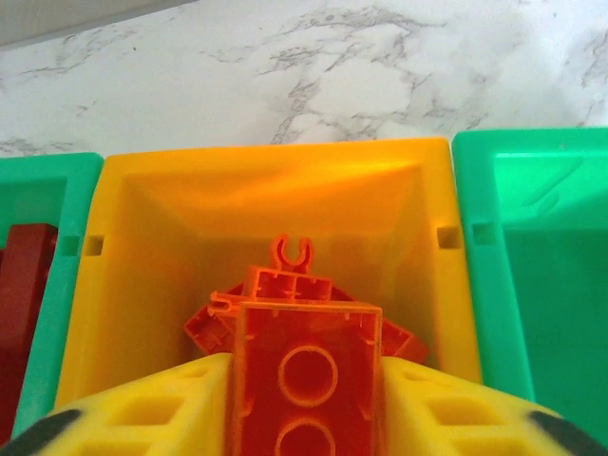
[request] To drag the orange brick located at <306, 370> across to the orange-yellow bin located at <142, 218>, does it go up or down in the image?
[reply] Up
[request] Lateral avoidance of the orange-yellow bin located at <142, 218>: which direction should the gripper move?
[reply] Right
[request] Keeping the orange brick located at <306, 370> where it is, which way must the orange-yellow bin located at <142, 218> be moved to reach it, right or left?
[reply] Right
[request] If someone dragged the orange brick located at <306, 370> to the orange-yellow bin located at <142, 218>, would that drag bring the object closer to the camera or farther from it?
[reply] Farther
